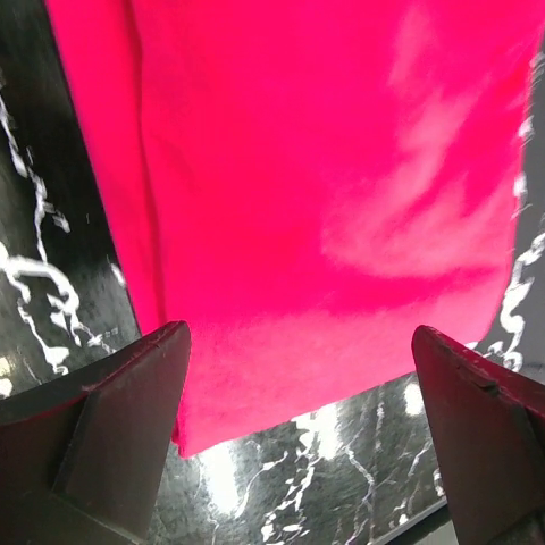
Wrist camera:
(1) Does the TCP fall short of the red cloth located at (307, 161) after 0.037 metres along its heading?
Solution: yes
